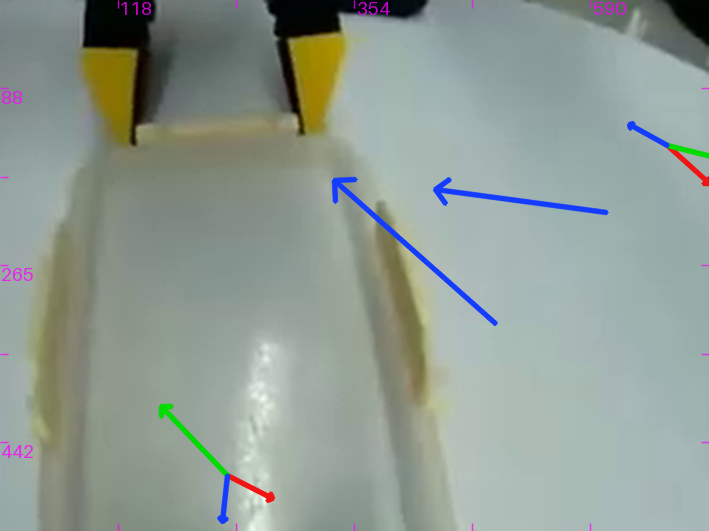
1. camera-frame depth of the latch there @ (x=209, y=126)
I'd estimate 20.7cm.
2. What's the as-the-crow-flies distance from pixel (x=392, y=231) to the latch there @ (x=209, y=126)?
Best guess: 8.5cm.
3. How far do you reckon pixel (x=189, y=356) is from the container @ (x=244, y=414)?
approx 2.5cm
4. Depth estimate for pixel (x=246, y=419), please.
Roughly 14.5cm from the viewpoint.
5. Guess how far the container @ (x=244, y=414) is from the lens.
Looks like 14.6cm.
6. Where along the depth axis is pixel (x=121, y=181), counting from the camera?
19.3cm from the camera.
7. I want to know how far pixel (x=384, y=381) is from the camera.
It's roughly 16.0cm from the lens.
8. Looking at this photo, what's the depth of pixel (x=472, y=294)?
Somewhere near 18.9cm.
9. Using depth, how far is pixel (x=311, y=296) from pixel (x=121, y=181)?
Looks like 9.0cm.
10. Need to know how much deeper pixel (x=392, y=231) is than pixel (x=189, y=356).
3.8cm.
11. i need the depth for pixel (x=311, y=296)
I'd estimate 17.4cm.
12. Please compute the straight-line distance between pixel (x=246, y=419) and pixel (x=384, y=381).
I'd say 4.4cm.
